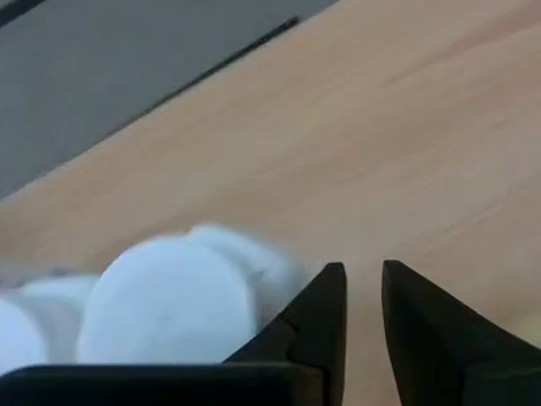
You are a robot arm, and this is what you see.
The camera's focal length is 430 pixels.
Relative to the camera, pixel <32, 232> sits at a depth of 20.0 cm.
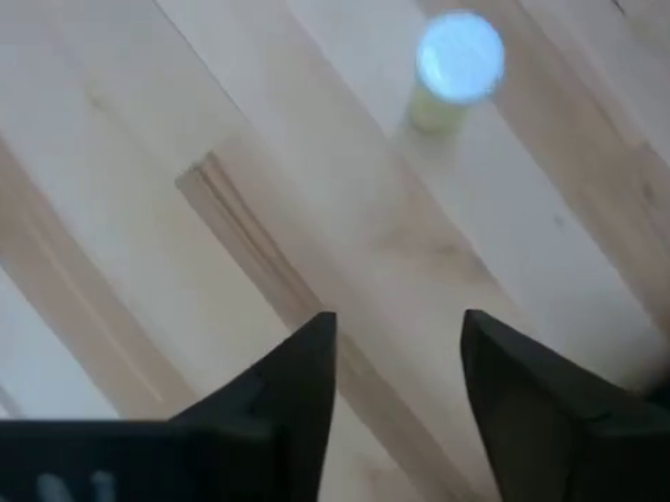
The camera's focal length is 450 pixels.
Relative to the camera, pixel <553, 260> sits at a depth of 19.0 cm.
